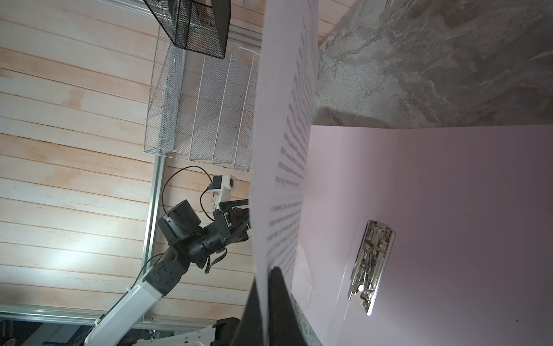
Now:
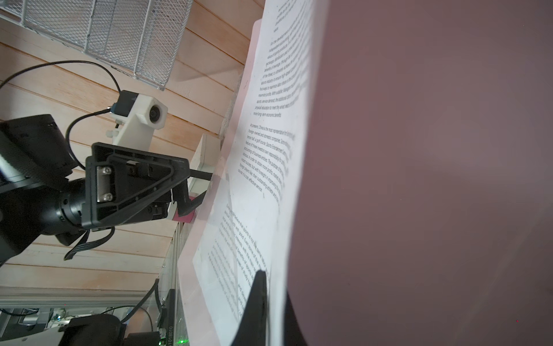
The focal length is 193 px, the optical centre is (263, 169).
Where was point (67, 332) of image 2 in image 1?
[218, 326]
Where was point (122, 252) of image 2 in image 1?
[225, 286]
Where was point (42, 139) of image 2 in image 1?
moved
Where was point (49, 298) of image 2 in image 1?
[184, 324]
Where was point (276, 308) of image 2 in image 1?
moved
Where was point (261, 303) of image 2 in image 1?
on the gripper
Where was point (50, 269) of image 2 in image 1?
[184, 302]
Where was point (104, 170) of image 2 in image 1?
moved
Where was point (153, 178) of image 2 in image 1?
moved
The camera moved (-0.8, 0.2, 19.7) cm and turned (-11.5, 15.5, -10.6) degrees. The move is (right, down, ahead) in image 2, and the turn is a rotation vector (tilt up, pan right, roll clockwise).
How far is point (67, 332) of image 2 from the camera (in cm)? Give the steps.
In image 1: (218, 326)
Lens distortion: small, but non-square pixels can throw off triangulation
Depth by eye ≈ 28.1 cm
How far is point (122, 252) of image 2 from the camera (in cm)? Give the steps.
In image 1: (225, 286)
Lens distortion: small, but non-square pixels can throw off triangulation
Depth by eye ≈ 58.4 cm
